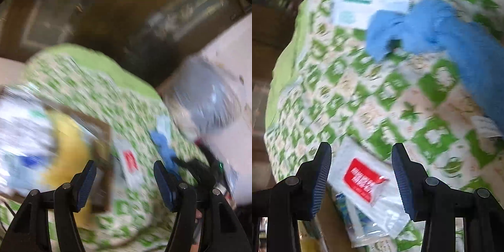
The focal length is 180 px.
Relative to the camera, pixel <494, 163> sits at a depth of 13.1 centimetres.
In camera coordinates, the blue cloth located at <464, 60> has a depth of 12.9 centimetres.
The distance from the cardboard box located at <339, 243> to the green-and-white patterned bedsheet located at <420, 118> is 20.2 centimetres.
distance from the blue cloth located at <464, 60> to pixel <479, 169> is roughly 9.6 centimetres
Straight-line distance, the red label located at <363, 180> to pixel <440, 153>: 10.3 centimetres.
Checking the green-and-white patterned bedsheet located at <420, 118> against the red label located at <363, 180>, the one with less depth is the green-and-white patterned bedsheet.
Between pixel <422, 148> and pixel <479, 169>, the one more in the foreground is pixel <479, 169>.
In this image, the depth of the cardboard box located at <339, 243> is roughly 21.1 centimetres.
